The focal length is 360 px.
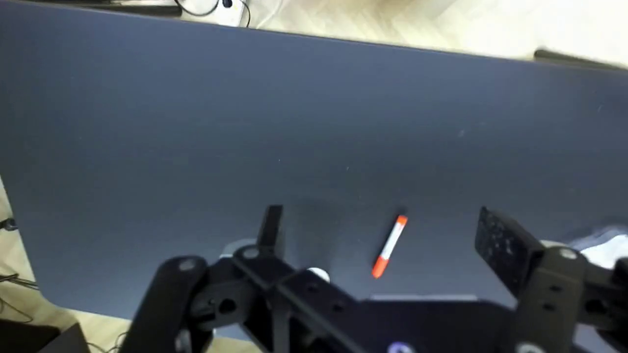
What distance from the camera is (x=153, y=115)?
0.64 m

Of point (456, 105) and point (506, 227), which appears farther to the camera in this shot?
point (456, 105)

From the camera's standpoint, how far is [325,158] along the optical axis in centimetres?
62.2

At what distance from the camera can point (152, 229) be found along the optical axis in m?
0.75

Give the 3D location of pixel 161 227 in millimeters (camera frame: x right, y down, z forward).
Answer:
(-318, 100, 740)

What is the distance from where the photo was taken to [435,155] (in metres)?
0.59

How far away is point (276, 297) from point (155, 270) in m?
0.80

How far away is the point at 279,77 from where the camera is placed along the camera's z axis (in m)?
0.57

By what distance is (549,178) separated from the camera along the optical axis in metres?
0.58

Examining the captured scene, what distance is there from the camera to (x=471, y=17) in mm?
1241

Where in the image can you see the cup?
(320, 273)

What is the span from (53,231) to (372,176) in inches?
27.53

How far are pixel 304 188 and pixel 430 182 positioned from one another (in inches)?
8.67

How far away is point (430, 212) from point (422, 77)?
23.9cm

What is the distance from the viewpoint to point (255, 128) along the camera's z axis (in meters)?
0.62

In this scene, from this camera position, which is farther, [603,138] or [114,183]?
[114,183]

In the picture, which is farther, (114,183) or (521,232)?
(114,183)

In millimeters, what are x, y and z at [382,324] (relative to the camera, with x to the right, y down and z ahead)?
(14, 31, 75)
